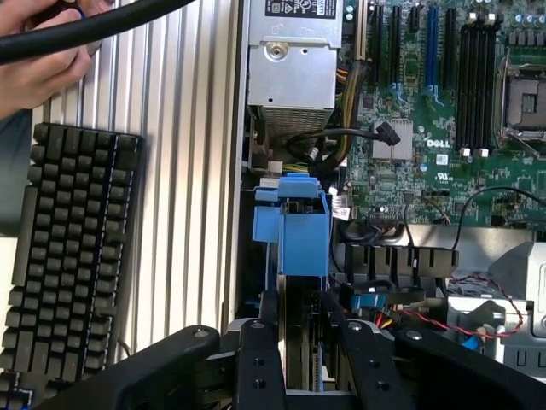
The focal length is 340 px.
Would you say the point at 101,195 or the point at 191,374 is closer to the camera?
the point at 191,374

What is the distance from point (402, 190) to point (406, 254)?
0.100 metres

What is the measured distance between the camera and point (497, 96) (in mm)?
373

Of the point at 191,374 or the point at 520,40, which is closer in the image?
the point at 191,374

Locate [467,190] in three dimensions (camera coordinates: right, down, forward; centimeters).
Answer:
(22.1, -2.0, 37.9)

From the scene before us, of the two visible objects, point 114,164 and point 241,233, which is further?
point 114,164

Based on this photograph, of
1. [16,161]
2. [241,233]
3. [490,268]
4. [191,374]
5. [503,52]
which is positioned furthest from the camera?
[16,161]

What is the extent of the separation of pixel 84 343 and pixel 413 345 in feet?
1.284

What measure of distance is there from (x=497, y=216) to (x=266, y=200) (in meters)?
0.288

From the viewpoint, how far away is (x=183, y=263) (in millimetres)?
406

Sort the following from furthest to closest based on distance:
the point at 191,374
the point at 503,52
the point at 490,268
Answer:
the point at 503,52 > the point at 490,268 > the point at 191,374

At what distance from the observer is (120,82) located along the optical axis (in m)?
0.403

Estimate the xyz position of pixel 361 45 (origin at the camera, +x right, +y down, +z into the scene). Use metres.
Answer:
(0.098, -0.179, 0.367)

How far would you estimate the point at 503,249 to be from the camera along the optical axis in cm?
38.6

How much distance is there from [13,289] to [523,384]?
1.532 feet

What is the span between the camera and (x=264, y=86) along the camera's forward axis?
23.6 centimetres

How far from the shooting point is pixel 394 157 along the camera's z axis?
1.220ft

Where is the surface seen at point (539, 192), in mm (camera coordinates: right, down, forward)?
(304, -18, 378)

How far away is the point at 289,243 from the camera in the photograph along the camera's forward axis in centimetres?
15.0

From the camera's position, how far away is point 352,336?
0.100m

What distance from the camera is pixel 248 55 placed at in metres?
0.237

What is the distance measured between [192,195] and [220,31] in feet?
0.657

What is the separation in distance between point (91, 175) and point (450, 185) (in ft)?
1.331
